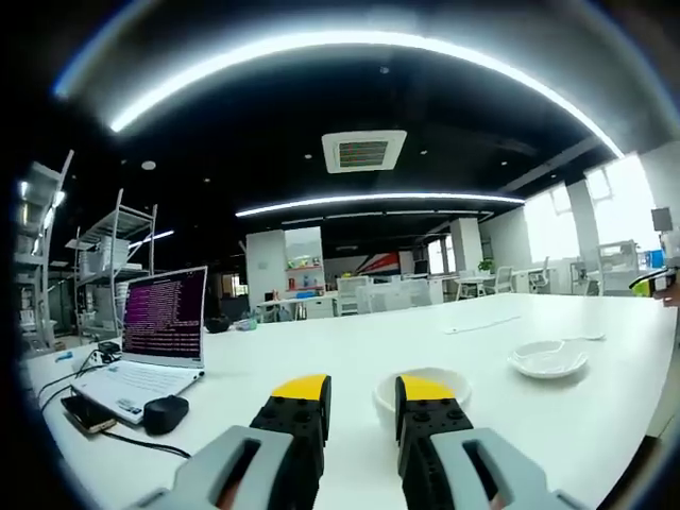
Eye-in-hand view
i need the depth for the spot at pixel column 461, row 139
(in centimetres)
233.1 centimetres.

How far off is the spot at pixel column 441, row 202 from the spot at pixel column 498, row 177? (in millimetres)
1548 millimetres.

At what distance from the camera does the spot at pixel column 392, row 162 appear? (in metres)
2.663 metres.

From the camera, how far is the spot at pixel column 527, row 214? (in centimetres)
418.1 centimetres.

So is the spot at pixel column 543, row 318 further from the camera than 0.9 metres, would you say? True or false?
False.

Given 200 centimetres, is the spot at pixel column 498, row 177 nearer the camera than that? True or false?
False.

